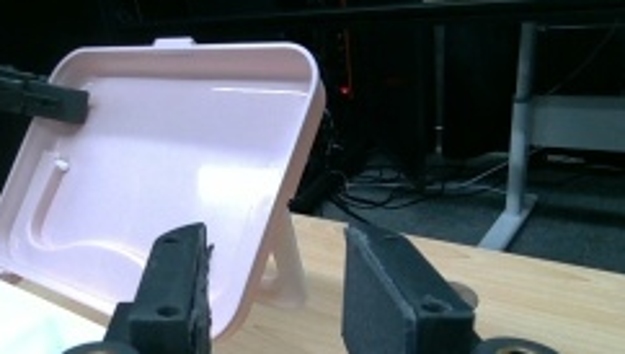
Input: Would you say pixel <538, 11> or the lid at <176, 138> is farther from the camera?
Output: pixel <538, 11>
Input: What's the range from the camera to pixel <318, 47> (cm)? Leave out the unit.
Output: 215
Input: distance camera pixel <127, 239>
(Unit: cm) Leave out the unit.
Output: 32
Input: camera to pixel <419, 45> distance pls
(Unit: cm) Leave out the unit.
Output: 176
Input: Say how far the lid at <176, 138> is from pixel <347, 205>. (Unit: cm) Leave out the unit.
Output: 174
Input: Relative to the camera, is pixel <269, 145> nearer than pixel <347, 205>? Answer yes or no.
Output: yes
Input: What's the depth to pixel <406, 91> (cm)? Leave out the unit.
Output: 188
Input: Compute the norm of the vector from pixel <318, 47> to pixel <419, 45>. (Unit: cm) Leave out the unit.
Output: 50
